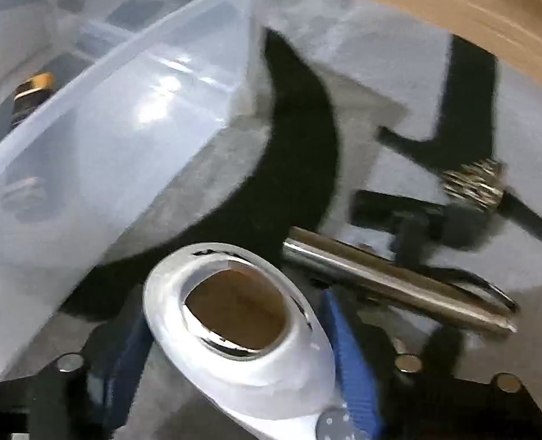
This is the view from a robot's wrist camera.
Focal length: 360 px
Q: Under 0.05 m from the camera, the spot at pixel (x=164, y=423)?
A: no
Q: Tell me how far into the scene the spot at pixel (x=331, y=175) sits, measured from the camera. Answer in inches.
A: 6.2 in
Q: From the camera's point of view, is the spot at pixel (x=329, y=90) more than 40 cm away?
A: no
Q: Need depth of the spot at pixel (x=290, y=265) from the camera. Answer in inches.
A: 5.3 in
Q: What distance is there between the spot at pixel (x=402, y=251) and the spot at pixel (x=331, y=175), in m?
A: 0.048 m
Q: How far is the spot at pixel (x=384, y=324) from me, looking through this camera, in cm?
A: 12.8 cm
